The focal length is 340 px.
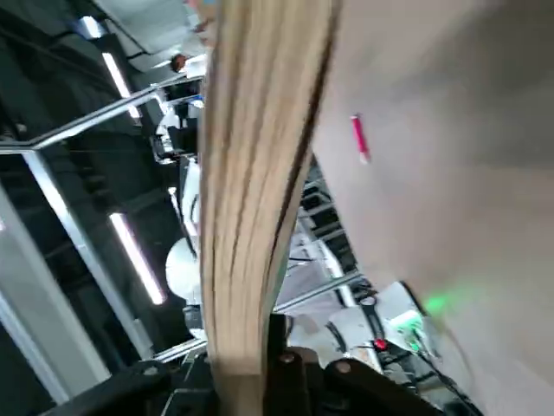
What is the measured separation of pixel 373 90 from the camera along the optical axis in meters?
0.66

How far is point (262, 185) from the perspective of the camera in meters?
0.09

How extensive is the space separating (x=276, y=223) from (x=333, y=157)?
3.757 feet

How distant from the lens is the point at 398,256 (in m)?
0.93

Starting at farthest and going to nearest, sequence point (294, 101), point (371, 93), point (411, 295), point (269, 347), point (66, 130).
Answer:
point (66, 130) > point (411, 295) > point (371, 93) > point (269, 347) > point (294, 101)

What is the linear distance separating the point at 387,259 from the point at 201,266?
3.431 feet

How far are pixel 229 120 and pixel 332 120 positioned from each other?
98.8cm

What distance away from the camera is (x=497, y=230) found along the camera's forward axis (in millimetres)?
450

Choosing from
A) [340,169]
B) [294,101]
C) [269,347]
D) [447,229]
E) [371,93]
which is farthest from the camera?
[340,169]

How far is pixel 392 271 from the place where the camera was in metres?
1.06

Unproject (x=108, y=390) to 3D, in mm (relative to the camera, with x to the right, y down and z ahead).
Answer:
(-49, 52, 95)

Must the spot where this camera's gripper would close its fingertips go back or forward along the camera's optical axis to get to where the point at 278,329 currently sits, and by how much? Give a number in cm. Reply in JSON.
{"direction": "back", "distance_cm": 2.2}

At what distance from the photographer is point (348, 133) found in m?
0.92

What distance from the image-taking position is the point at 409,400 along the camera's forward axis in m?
0.09

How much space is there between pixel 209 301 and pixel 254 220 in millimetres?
27

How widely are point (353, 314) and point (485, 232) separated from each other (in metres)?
0.60

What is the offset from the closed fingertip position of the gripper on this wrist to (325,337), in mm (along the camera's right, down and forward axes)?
(148, 320, 823)

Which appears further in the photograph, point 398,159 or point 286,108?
point 398,159

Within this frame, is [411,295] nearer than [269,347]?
No

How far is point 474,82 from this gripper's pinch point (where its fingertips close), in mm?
380

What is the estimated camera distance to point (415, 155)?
1.938ft

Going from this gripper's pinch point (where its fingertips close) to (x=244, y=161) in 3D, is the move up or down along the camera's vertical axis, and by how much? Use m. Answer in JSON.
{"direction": "up", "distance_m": 0.067}

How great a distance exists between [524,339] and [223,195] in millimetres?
585

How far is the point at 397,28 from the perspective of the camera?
1.596ft

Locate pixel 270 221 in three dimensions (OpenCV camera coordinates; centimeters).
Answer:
(-0.2, 0.3, 9.1)

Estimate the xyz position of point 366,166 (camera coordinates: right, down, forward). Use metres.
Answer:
(0.234, -0.113, 0.887)

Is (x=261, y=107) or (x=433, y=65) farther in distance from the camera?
(x=433, y=65)
